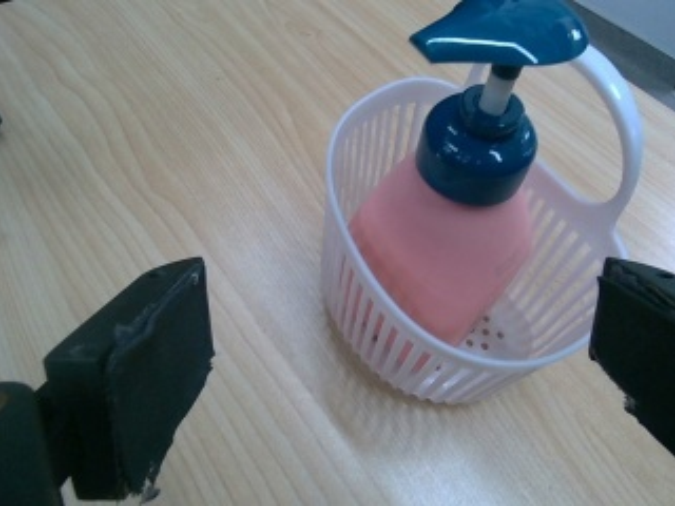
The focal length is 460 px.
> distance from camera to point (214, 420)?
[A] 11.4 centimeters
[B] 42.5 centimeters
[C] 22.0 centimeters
C
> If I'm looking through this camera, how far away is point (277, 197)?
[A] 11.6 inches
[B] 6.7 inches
A
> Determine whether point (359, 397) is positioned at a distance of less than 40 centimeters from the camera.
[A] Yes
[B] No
A
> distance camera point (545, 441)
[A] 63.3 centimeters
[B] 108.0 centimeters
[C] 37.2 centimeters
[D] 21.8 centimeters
D
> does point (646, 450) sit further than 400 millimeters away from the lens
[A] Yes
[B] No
B
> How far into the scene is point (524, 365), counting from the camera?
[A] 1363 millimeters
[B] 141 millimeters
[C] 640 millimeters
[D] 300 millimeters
B
